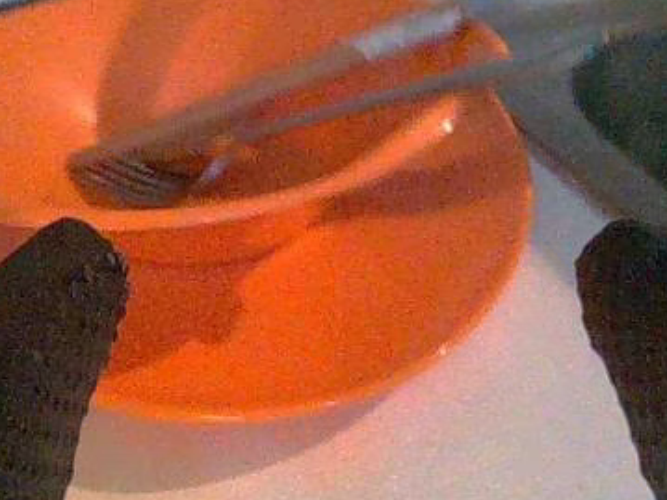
Range to the fork at 303,116, in inches? Answer in JSON. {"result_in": 9.7}
Pick the farther one: the orange bowl at 34,97 or the orange plate at 368,303. Answer in JSON. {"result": "orange bowl"}
From where the camera sits, does pixel 656,435 lie nearer than pixel 547,125? Answer in JSON. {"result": true}
Judging from the image, how far is the fork at 303,116 from the orange bowl at 34,97, in inches? Answer in JSON. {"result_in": 4.1}
